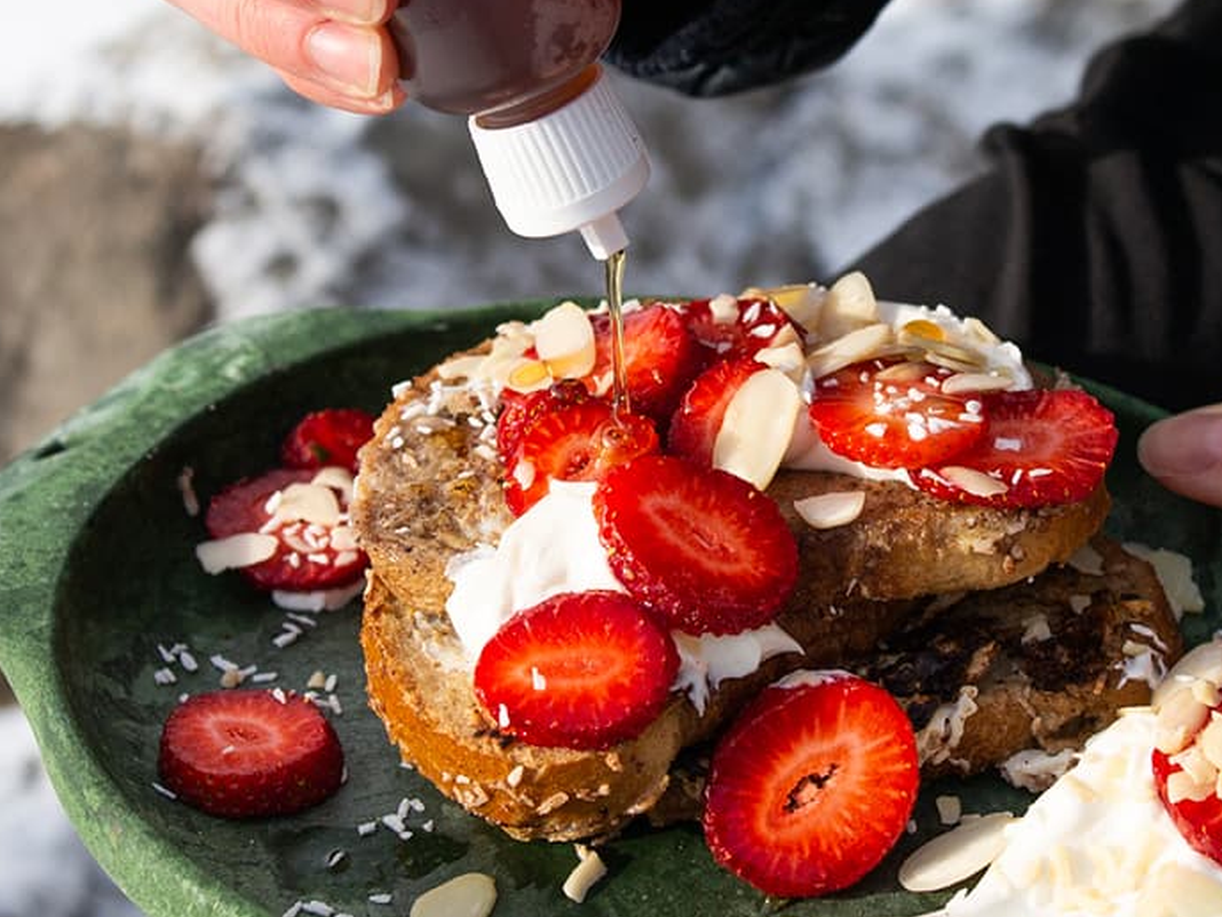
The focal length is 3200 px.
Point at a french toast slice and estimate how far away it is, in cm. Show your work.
Pixel: (634, 777)
Edge pixels: (365, 628), (1146, 571)
Span in pixels = √((1146 − 365)² + (628 − 571)²) = 783 px
Physical span ≈ 11.4 cm
Depth = focal length × physical span ÷ span in pixels = 3200 × 11.4 ÷ 783 = 46.6 cm
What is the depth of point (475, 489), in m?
0.471
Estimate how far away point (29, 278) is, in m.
0.779
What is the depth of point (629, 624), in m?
0.442
